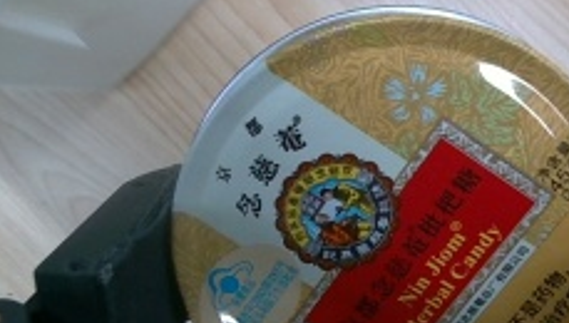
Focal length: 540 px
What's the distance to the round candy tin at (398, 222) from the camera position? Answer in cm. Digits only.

6.8

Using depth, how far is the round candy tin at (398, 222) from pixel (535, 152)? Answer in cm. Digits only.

1.9

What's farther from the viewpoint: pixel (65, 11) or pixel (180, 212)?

pixel (65, 11)

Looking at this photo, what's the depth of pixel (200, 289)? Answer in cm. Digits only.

7.5

